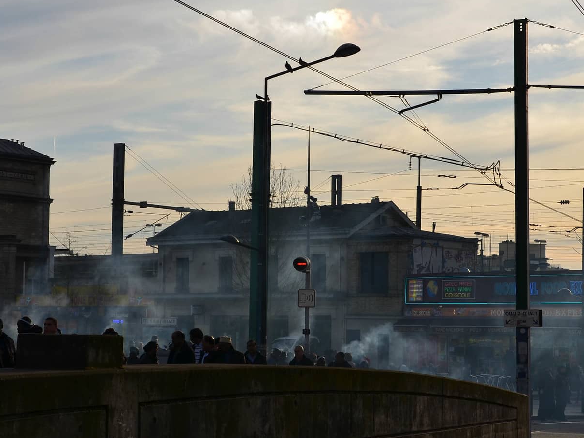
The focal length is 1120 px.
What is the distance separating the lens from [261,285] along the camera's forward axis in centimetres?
2027

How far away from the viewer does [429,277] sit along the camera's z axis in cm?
5081

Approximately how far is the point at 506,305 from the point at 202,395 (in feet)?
133

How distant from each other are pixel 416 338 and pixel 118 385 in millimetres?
44186

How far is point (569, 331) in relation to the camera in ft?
148

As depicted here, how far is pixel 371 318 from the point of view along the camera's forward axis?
56408 mm

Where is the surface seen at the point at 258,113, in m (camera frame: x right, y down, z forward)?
(-0.61, -1.88, 20.14)

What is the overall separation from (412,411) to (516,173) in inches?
247

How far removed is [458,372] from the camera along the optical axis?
4636 centimetres

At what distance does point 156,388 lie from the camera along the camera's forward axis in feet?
24.1

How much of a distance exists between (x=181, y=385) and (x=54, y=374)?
4.24ft

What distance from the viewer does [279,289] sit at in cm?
5963

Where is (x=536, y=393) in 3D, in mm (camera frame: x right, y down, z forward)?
(8665, 6200, 39685)

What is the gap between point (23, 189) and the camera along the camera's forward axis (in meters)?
79.8

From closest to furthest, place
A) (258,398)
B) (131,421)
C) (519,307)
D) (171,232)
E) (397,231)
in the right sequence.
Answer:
(131,421), (258,398), (519,307), (397,231), (171,232)

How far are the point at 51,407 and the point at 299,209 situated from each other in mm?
57907

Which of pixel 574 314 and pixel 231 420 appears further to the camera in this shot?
pixel 574 314

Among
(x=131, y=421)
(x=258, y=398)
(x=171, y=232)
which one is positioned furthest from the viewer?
(x=171, y=232)

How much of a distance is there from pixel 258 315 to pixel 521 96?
6205 millimetres

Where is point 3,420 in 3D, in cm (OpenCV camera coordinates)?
(-157, 110, 607)

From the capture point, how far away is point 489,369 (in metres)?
46.7

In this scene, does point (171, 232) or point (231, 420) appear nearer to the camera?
point (231, 420)

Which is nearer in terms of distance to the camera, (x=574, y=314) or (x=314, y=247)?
(x=574, y=314)
